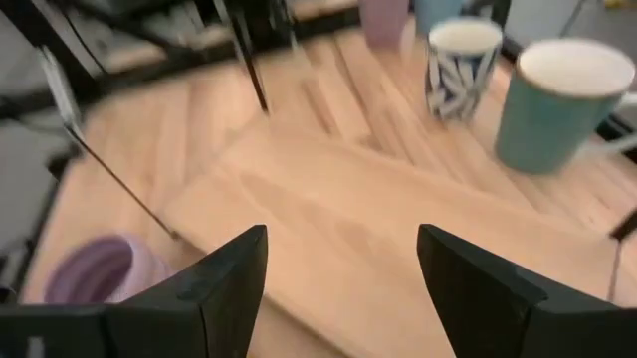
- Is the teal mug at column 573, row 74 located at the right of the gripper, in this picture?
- Yes
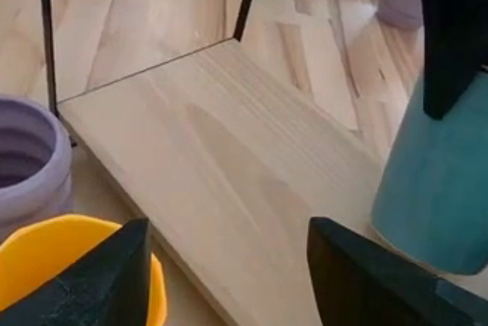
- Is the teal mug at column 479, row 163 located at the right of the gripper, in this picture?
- Yes
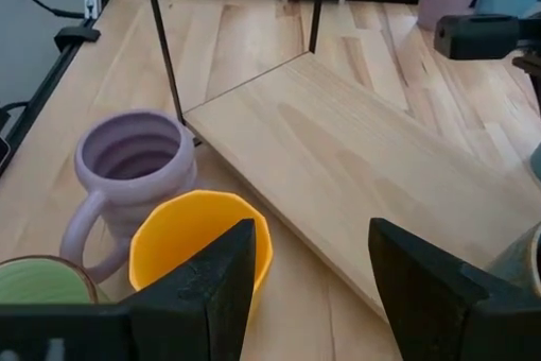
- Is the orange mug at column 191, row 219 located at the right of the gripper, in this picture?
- No
